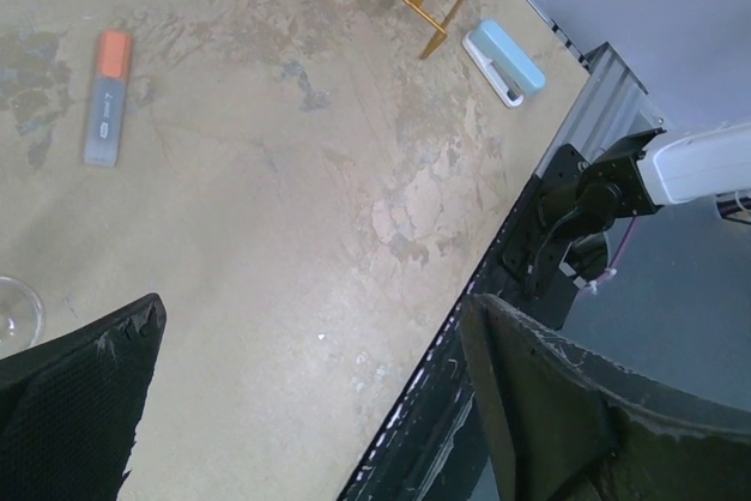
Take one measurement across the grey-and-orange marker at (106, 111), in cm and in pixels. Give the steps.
True span ≈ 11.4 cm
Endpoints: (99, 164), (117, 31)
Span in pixels = √((117 - 99)² + (164 - 31)²) = 134 px
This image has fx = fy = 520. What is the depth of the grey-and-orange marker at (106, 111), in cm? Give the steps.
Depth = focal length · true span / span in pixels = 520 · 11.4 / 134 = 44.2 cm
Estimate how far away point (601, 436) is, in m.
0.08
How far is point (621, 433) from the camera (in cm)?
7.4
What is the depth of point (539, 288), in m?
0.58
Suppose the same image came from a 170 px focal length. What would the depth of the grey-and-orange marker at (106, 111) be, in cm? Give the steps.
Depth = focal length · true span / span in pixels = 170 · 11.4 / 134 = 14.5 cm
